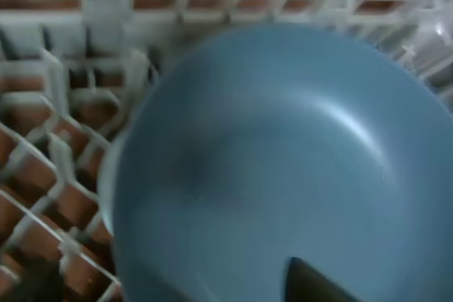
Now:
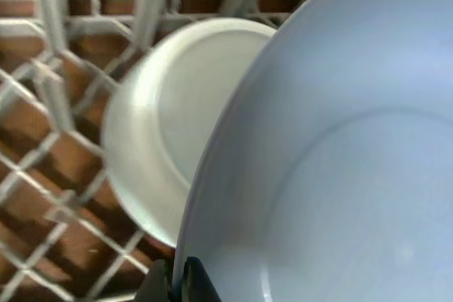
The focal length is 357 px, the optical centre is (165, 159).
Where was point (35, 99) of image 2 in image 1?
[43, 155]
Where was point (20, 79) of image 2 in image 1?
[31, 140]
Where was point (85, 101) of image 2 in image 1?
[84, 156]
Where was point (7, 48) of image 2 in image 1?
[21, 116]
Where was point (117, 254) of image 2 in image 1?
[110, 281]
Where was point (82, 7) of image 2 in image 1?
[81, 81]
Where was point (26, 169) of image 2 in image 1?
[36, 212]
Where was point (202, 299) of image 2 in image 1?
on the gripper
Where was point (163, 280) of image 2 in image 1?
on the gripper
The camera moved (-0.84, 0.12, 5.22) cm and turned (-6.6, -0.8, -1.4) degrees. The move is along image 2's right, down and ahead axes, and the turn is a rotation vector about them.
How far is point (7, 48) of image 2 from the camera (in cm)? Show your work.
Same point in image 1: (21, 116)
Lens distortion: small
Without the rotation = (21, 116) rotated by (6.6, 0.8, 1.4) degrees = (25, 70)
Shift in y = 70 - 48 = 22 px
Pixels from centre = 70 - 159 = -89 px
Depth = (focal length × move down - pixels from centre × move ahead) / shift = (357 × 0.12 - (-89) × 5.22) / 22 = (42.84 - (-464.58)) / 22 = 507.42 / 22 = 23.1 cm
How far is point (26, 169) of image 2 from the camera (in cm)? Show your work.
Same point in image 1: (36, 212)
Lens distortion: small
Without the rotation = (36, 212) rotated by (6.6, 0.8, 1.4) degrees = (42, 167)
Shift in x = 42 - 26 = 16 px
Pixels from centre = 42 - 165 = -123 px
Depth = (focal length × move right - pixels from centre × move ahead) / shift = (357 × (-0.84) - (-123) × 5.22) / 16 = (-299.88 - (-642.06)) / 16 = 342.18 / 16 = 21.4 cm
